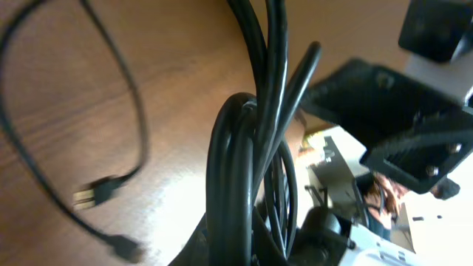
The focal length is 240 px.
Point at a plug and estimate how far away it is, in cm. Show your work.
Pixel: (97, 192)
Opposite edges: (91, 183), (101, 202)
Span in pixels = sqrt((101 - 91)**2 + (202 - 183)**2) = 21 px
Real span ~ 2.5 cm
Distance from the camera = focal length * real span / span in pixels = 240 * 2.5 / 21 = 28.6 cm
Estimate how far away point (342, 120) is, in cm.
22.8
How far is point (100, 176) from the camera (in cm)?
28.6
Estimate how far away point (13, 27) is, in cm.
27.1
